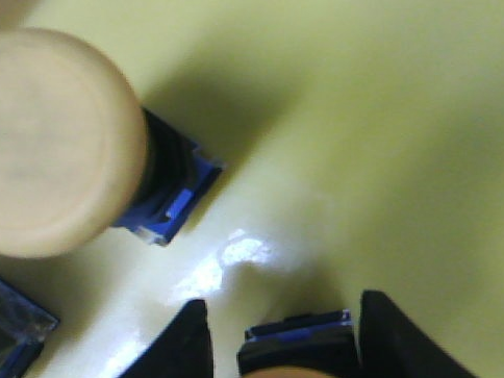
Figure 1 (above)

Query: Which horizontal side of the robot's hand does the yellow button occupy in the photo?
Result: Left
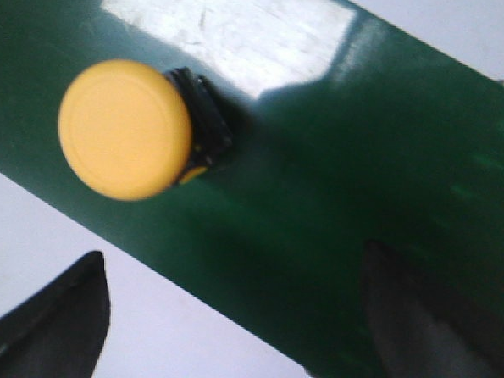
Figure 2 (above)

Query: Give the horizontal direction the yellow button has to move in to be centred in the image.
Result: Right
